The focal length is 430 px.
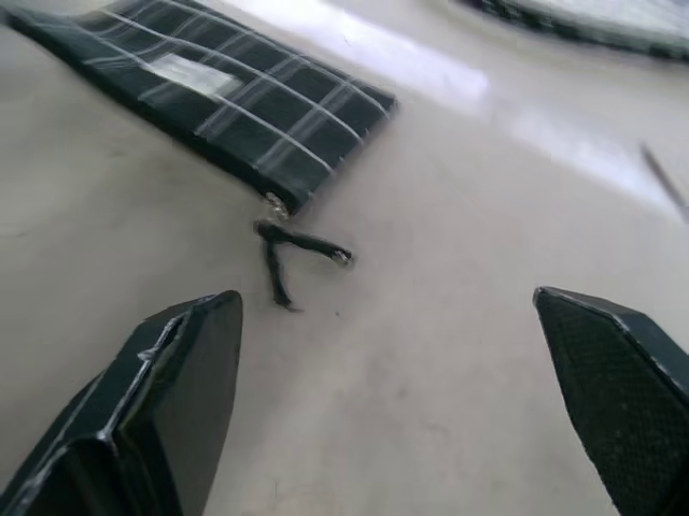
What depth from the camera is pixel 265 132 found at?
20.9cm

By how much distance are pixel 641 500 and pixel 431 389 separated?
100 millimetres

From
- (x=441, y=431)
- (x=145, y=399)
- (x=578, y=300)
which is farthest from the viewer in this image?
(x=441, y=431)

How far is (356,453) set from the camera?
15.0 centimetres

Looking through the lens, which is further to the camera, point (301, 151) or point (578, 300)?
point (301, 151)

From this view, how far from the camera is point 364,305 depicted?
0.180 meters

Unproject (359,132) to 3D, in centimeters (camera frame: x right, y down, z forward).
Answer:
(1.1, -6.6, 22.4)

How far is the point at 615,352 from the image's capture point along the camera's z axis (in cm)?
6.9

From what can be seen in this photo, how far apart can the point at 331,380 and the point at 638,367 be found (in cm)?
11.5

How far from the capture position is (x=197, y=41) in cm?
24.7

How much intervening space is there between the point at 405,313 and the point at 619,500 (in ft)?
0.372

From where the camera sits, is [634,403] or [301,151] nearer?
[634,403]

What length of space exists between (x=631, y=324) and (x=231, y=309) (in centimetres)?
7.3

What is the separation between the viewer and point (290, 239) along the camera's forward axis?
0.619 feet

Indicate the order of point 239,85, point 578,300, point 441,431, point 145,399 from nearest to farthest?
1. point 145,399
2. point 578,300
3. point 441,431
4. point 239,85

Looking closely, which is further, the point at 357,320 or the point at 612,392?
the point at 357,320

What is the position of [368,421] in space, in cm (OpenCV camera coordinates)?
(1.1, 6.1, 15.6)

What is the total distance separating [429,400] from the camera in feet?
0.527

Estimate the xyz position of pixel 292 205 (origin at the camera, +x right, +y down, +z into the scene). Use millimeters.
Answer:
(-21, -23, 190)

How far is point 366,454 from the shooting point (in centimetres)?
15.0

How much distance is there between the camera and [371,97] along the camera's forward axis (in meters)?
0.243

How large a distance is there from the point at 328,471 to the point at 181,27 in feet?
0.839

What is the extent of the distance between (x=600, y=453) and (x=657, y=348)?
0.075 feet
